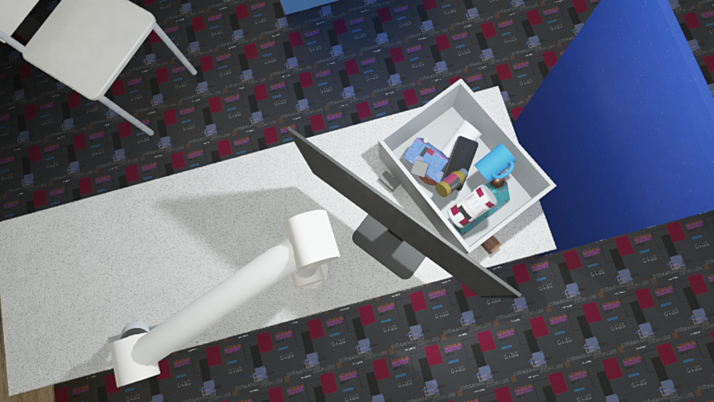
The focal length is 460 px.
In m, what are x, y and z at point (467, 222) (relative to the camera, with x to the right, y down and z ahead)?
(0.302, 0.060, 1.255)

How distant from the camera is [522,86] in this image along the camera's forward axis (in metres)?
2.237

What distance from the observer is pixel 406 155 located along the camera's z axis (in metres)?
1.355

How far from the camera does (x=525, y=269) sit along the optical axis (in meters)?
2.058

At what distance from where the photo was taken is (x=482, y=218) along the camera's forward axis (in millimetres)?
1374

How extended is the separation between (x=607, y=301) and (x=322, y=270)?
1377mm

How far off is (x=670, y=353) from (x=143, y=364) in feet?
6.721

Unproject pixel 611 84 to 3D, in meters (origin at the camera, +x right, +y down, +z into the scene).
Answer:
(0.667, -0.304, 1.203)

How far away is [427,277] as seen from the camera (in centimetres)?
137.9

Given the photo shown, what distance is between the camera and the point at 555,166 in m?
1.667

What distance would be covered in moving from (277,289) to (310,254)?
0.585 metres

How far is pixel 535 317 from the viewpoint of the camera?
2.012 meters

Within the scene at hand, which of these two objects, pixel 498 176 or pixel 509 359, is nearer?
pixel 498 176

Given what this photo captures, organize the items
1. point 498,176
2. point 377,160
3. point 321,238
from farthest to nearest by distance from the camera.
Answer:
point 377,160, point 498,176, point 321,238

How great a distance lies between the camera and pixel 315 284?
1.361 meters

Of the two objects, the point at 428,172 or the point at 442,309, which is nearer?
the point at 428,172

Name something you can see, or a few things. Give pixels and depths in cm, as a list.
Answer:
- block [389, 181]: 140.9 cm
- can [472, 206]: 122.4 cm
- phone [461, 156]: 130.6 cm

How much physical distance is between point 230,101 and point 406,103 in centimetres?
88.5
